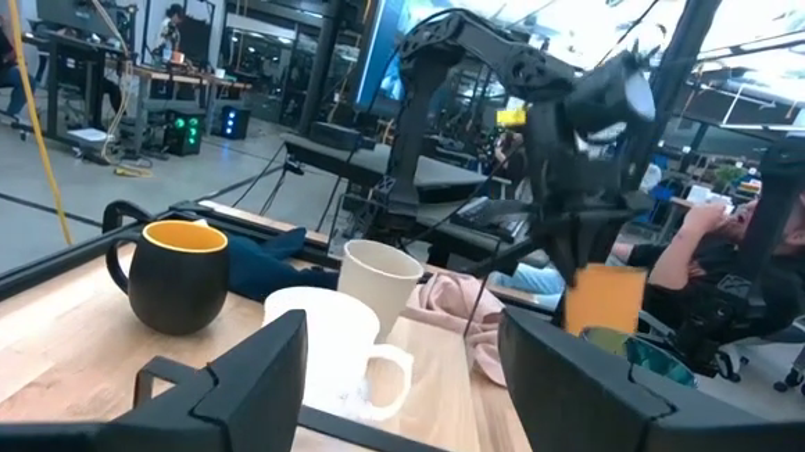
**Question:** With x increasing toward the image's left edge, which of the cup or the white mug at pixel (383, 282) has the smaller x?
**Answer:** The white mug.

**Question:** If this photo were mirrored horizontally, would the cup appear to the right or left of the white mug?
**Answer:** Right.

